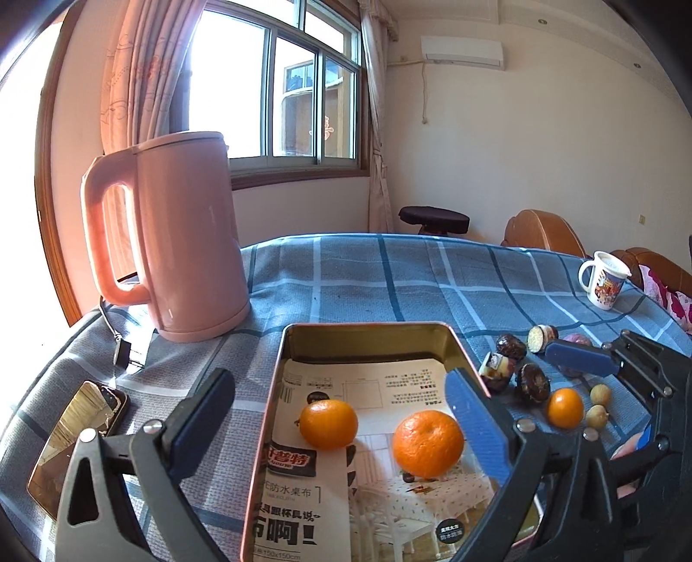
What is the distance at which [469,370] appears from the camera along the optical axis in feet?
0.590

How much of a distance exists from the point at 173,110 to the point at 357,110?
170.3cm

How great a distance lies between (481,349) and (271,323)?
24.4 cm

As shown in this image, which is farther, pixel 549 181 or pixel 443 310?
pixel 549 181

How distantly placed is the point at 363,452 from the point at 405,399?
0.063 meters

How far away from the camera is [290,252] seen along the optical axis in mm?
398

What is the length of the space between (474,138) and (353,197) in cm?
129.2

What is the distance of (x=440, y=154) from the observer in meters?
2.095

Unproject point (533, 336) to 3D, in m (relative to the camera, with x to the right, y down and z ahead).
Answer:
(0.236, 0.049, 0.253)

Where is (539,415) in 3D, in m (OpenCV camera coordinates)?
(0.184, 0.109, 0.170)

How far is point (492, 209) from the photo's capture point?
2.066m

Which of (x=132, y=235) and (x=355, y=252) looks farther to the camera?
(x=355, y=252)

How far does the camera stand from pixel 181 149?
19.1 centimetres

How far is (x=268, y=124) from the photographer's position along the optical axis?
1.177m

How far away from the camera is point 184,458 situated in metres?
0.061

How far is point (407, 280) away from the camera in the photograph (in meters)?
0.371

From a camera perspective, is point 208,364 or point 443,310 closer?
point 208,364

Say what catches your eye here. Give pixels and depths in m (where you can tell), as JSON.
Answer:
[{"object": "phone", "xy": [74, 437]}, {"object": "metal tray", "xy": [368, 330], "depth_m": 0.232}, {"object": "printed mug", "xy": [606, 279]}, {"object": "pink kettle", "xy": [173, 242], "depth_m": 0.228}]
